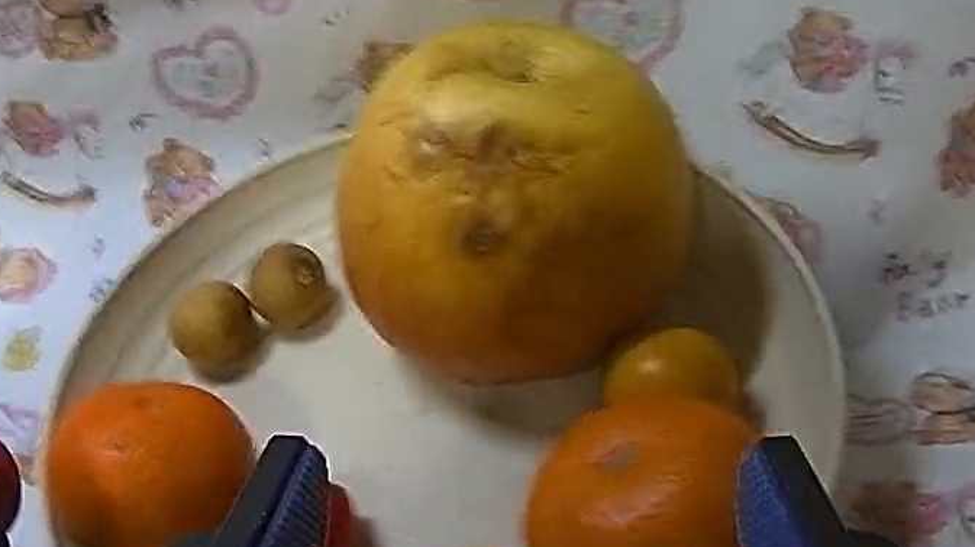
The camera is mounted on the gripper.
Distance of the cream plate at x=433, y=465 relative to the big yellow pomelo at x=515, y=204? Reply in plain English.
I'd say 7.0cm.
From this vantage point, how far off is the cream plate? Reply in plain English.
Estimated at 20.7cm.
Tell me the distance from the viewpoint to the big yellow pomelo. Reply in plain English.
That's 17.9cm.
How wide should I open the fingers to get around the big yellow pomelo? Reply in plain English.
That'd be about 8.0cm.
